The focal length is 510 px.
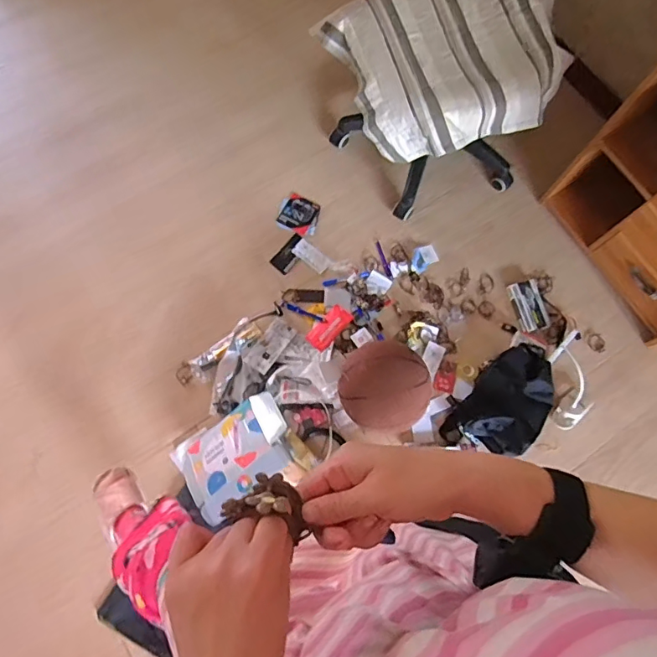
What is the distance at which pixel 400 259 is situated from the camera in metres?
1.490

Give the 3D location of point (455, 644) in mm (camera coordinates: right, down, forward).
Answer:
(73, 181, 291)

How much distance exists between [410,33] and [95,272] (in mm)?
1082

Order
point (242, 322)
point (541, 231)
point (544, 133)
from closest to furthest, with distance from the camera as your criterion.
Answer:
point (242, 322) < point (541, 231) < point (544, 133)

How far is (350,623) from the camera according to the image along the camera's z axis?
406 millimetres

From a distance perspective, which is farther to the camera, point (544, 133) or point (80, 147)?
point (544, 133)

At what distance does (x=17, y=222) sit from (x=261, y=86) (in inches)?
33.40

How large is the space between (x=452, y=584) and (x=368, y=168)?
52.19 inches

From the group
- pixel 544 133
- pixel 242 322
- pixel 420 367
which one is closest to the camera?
pixel 420 367

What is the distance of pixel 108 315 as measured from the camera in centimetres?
146.7

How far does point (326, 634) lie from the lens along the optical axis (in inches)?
16.53

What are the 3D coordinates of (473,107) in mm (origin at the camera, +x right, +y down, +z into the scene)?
(345, -524, 1199)

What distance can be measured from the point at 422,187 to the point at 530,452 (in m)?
0.805

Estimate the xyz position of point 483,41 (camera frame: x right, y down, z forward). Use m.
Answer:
(0.381, -0.706, 1.243)

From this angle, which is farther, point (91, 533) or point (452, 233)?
point (452, 233)

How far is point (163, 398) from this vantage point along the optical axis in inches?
54.03

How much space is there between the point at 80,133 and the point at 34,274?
1.580ft

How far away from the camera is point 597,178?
1363 millimetres

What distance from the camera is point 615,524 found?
34.0 cm

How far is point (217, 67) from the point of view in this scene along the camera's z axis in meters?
1.636

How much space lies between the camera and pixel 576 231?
152.8 centimetres

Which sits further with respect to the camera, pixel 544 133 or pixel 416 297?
pixel 544 133

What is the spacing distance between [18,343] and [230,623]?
141.5 cm
